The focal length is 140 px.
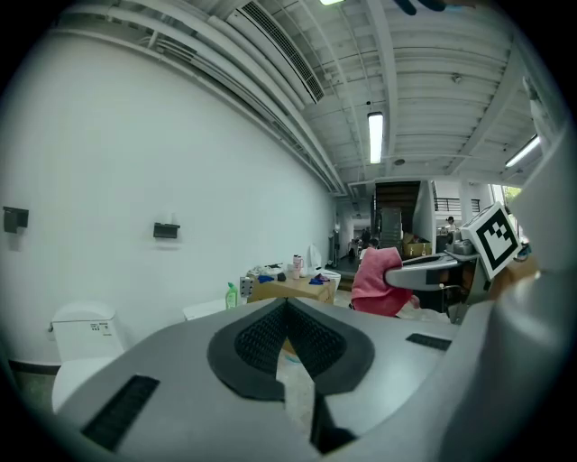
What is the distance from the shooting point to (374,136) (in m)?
1.456

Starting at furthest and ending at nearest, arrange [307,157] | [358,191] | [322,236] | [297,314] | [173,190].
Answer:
[358,191] → [322,236] → [307,157] → [173,190] → [297,314]

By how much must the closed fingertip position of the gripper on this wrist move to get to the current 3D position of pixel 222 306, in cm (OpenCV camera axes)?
(-50.5, 52.3, 81.8)

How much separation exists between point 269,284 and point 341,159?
2902mm

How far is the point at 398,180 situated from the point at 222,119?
150.46 inches

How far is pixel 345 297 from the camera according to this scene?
8.780 feet

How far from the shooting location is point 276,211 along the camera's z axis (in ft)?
5.944

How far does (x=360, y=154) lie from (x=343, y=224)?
108.07 inches

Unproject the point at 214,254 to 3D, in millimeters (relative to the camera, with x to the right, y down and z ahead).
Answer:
(-625, 196, 1094)

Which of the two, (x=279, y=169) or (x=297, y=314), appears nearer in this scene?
(x=297, y=314)

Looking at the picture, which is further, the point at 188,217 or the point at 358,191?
the point at 358,191

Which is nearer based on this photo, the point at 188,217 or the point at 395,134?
the point at 188,217

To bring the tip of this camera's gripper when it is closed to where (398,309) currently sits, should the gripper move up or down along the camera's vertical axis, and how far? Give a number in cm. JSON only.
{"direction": "down", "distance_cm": 6.1}

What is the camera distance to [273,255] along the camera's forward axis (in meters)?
1.785

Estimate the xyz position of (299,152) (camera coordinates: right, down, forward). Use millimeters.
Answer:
(234, -1364, 2131)

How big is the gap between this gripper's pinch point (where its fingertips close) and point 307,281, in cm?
131.1

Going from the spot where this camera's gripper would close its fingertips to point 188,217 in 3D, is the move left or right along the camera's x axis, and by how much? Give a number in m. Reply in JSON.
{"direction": "left", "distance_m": 0.751}

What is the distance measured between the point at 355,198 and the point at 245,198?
428.2cm

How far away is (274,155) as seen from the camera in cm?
175.5

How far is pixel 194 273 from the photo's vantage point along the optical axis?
94.0 cm

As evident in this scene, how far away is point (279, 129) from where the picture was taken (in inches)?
67.42

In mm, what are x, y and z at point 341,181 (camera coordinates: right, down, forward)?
(1335, -1229, 3054)

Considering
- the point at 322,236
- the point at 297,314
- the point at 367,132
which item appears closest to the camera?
the point at 297,314

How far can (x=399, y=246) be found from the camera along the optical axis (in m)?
2.654

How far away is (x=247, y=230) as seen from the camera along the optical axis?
1.408 m

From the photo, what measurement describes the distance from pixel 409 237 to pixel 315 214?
2.343 meters

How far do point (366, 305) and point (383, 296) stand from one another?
2.9 cm
